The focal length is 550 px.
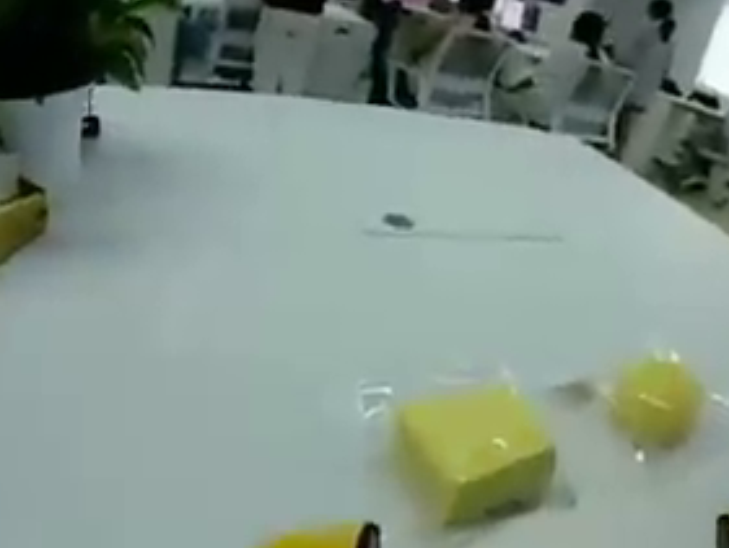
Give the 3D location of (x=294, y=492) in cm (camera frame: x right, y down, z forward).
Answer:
(-4.9, 12.9, 31.6)

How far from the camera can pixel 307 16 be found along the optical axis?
2.70 metres

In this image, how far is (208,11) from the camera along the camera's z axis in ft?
9.43

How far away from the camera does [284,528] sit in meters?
0.29

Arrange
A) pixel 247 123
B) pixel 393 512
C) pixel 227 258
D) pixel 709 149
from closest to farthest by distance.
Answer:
pixel 393 512 → pixel 227 258 → pixel 247 123 → pixel 709 149

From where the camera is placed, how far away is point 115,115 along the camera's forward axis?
853 millimetres

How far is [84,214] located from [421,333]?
40.0 centimetres

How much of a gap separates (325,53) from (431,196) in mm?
2512

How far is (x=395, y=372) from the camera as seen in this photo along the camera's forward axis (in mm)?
427

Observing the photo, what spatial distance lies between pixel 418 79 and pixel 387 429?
9.113 ft

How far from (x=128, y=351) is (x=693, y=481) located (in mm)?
445

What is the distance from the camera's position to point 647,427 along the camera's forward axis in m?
0.38

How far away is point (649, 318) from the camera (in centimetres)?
55.8

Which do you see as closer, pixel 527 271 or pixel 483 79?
pixel 527 271

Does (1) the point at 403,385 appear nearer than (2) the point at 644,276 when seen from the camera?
Yes

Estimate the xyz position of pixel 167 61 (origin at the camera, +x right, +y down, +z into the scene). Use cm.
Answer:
(-119.2, -114.2, 281.8)

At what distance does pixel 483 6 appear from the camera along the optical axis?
2.73 metres

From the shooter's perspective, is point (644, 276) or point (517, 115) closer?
point (644, 276)

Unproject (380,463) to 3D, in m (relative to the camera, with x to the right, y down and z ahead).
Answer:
(0.005, 0.122, 0.346)

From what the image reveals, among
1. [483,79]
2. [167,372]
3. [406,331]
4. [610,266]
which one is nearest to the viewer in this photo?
[167,372]

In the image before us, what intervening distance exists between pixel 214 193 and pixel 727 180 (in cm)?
510.1

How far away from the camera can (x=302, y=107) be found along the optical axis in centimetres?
106.2

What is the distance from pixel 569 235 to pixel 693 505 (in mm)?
477
